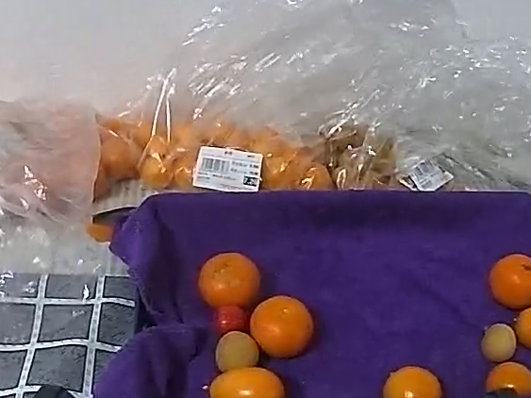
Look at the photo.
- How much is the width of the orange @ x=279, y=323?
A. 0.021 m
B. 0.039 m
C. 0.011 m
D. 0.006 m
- B
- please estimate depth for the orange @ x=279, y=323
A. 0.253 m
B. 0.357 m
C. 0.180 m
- B
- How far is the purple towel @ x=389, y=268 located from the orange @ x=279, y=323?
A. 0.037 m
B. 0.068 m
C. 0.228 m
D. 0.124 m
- D
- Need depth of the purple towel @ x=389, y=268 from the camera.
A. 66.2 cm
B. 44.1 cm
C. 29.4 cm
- B
